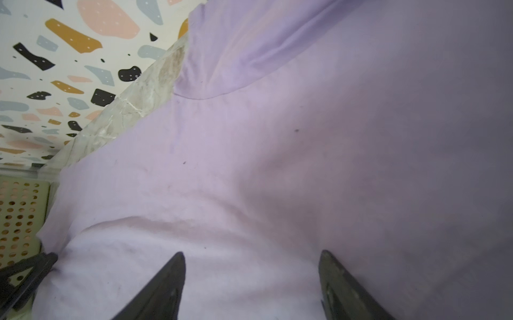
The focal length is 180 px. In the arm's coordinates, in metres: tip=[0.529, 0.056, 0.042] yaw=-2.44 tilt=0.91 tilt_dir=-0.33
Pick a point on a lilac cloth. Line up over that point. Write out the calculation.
Lilac cloth: at (346, 150)
Where the gripper would land: (271, 252)
Gap right in the image ≈ 0.049 m
Gap up in the image ≈ 0.054 m
Image right, in the arm's axes = (cos(yaw), sin(yaw)) = (cos(-2.44), sin(-2.44)) = (-0.764, -0.645)
Image up, in the arm's axes = (-sin(yaw), cos(yaw)) = (0.645, -0.764)
Move = gap right × image right + gap up × image up = 0.049 × (-0.764, -0.645) + 0.054 × (0.645, -0.764) = (-0.003, -0.073) m
Goal = tip + move = (0.529, 0.056) + (-0.003, -0.073) = (0.526, -0.017) m
Length of the move = √((-0.003)² + (-0.073)²) = 0.073 m
Lined up to begin with (within 0.02 m)? 0.073 ≥ 0.02, so no
